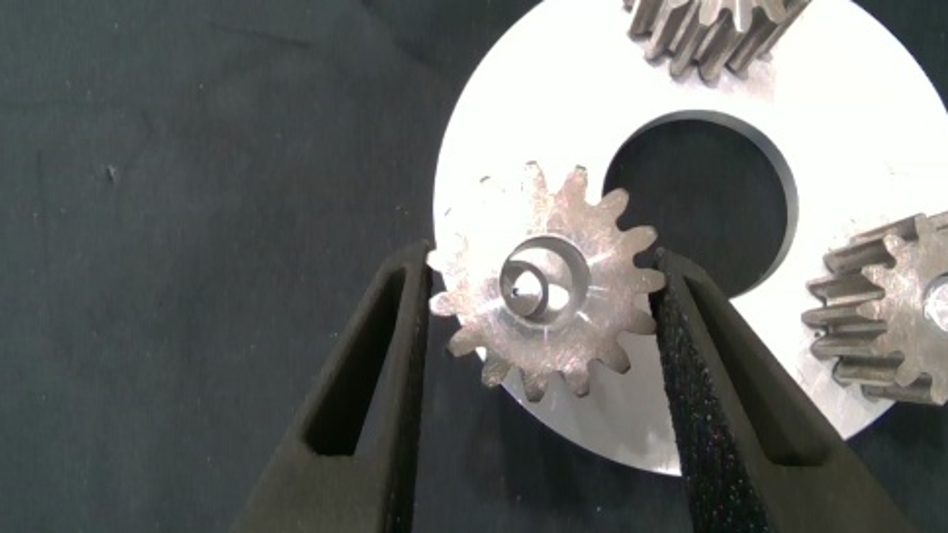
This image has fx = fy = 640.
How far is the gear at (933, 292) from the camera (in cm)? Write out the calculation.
True size: about 4.1 cm
Edges: (928, 402), (937, 216)
Size in pixels = sqrt((937 - 928)^2 + (402 - 216)^2) = 186 px
Distance = focal length * true size / size in pixels = 640 * 4.1 / 186 = 14.1 cm
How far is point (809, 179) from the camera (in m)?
0.17
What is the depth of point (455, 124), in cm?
16.7
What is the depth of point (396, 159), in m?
0.18
